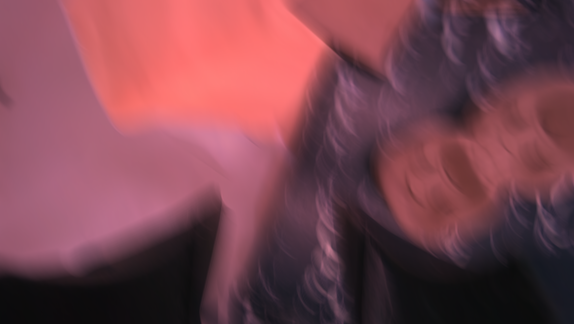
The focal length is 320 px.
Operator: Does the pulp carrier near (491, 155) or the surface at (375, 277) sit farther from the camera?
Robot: the pulp carrier near (491, 155)
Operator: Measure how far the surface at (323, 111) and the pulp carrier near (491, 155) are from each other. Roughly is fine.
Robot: 8 inches
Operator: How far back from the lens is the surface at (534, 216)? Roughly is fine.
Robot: 15 inches
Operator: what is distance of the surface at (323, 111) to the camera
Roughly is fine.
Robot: 16 inches
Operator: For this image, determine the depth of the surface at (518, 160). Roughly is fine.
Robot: 13 inches
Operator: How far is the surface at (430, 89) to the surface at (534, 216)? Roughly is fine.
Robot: 8 inches
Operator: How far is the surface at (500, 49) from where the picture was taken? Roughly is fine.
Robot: 15 inches
